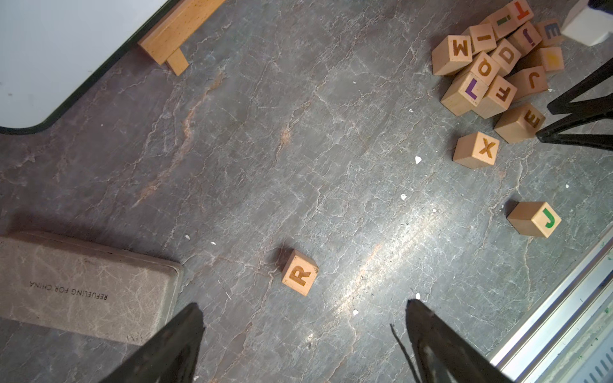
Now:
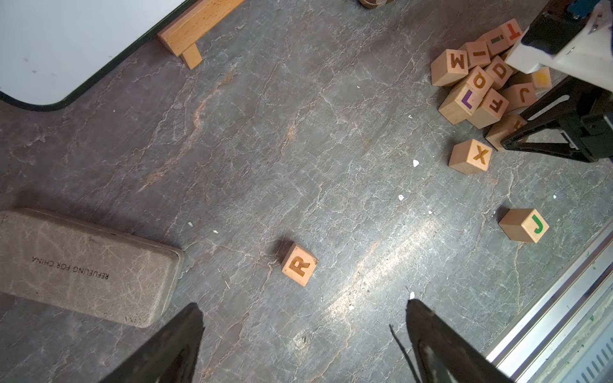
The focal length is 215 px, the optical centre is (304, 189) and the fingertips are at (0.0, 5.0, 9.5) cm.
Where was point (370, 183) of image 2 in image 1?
[370, 183]
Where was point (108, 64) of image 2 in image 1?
[88, 79]
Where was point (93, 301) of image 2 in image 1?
[94, 322]
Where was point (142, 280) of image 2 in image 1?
[141, 299]
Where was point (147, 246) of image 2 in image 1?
[144, 264]
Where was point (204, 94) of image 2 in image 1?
[193, 101]
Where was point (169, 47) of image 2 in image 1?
[151, 56]
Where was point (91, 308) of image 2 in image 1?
[92, 329]
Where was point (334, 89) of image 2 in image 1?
[328, 86]
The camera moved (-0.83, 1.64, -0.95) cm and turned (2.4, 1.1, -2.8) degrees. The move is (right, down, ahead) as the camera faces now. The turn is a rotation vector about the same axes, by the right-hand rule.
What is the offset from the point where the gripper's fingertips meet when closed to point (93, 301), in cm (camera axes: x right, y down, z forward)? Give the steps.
In image 1: (94, 322)
Lens distortion: small
Without the rotation = (94, 322) rotated by (-2.4, -1.1, 2.8) degrees = (73, 326)
Disparity in y = 326 − 301 = 25 px
Pixels from centre = 326 − 189 = 137 px
Depth = (focal length × move down − pixels from centre × move ahead) ÷ disparity = (215 × 1.64 − 137 × (-0.95)) ÷ 25 = (352.6 − (-130.15)) ÷ 25 = 482.75 ÷ 25 = 19.3 cm
Right of the camera ≈ -19.0 cm
Down from the camera ≈ 9.4 cm
Offset = (right, down, depth) − fingertips = (-19.0, 9.4, 19.3) − (0.0, 5.0, 9.5) = (-19.0, 4.4, 9.8) cm
Between the fingers? no
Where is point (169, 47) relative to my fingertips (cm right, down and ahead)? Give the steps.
In image 1: (151, 56)
Lens distortion: small, but non-square pixels can throw off triangulation
Depth ≈ 21.0 cm
Right of the camera ≈ -13.1 cm
Down from the camera ≈ -13.1 cm
Offset = (right, down, depth) − fingertips = (-13.1, -13.1, 21.0) − (0.0, 5.0, 9.5) = (-13.1, -18.1, 11.5) cm
Between the fingers? no
